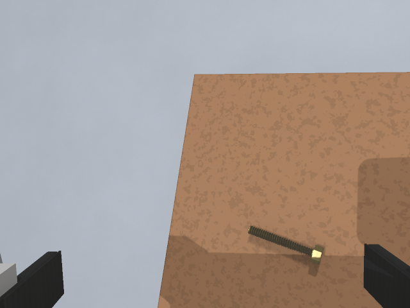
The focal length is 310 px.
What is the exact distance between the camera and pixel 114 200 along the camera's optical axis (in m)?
0.205

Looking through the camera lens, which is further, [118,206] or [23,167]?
[23,167]

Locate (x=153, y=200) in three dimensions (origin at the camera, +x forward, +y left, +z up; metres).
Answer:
(0.194, 0.032, -0.029)

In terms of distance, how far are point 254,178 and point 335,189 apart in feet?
0.115

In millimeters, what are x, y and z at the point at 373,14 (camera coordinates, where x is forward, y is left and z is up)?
(165, -88, 74)

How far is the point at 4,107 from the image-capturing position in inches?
10.27

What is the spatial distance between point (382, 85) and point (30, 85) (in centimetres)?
25.0

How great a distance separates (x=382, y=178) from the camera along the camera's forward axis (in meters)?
0.126

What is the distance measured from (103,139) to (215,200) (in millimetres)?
105

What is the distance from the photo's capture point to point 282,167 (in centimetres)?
14.1

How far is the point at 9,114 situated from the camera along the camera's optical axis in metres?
0.257

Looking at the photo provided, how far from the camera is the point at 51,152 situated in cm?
23.2

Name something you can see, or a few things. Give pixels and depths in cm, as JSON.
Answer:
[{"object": "bolt", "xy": [284, 242], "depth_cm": 13.1}, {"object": "box", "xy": [289, 187], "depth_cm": 13.9}]

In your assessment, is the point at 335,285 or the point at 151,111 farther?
the point at 151,111

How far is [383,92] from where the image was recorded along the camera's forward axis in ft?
0.430

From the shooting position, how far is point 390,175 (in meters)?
0.125

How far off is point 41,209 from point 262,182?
170mm

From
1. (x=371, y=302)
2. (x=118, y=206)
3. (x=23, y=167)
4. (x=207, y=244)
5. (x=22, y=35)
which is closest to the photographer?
(x=371, y=302)
